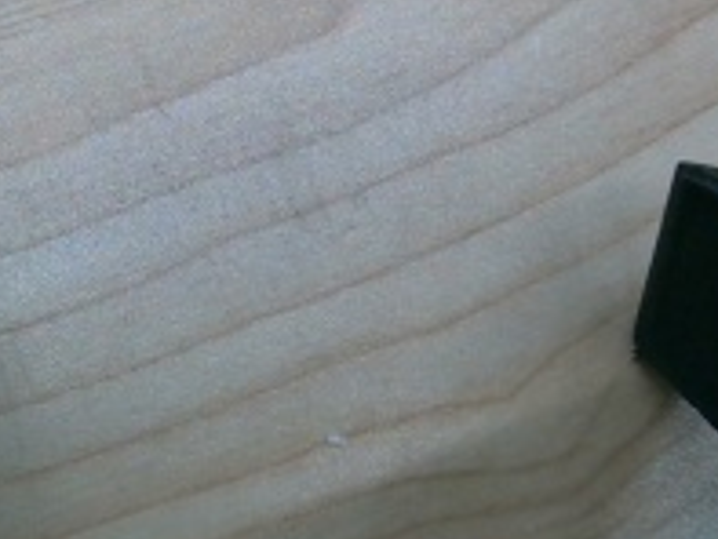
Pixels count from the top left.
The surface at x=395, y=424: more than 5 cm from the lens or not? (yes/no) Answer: yes
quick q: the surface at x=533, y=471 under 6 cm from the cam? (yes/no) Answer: no
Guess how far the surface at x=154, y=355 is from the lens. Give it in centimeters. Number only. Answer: 11.1
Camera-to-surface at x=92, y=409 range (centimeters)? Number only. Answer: 10.7
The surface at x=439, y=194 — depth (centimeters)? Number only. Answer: 12.6
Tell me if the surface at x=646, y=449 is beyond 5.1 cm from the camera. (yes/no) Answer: yes
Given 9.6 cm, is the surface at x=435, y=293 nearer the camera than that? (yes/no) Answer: no
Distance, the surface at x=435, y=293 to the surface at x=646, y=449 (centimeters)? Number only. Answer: 3.7
